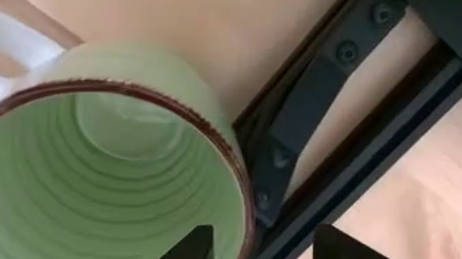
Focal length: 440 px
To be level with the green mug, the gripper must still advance 0.096m.
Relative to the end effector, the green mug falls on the left.
